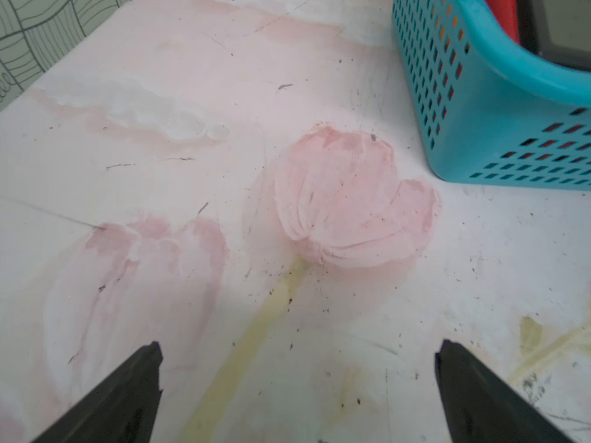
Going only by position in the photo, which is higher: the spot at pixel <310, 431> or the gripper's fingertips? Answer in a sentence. In the photo, the gripper's fingertips appear higher than the spot at pixel <310, 431>.
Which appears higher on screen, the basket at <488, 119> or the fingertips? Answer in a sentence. The basket at <488, 119> is higher in the photo.
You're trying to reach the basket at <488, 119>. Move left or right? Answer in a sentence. To line up with the basket at <488, 119>, the gripper must shift right.
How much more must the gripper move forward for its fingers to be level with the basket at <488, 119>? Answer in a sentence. Looking down the gripper's axis, the fingertips are behind the basket at <488, 119> by 3.2 in.
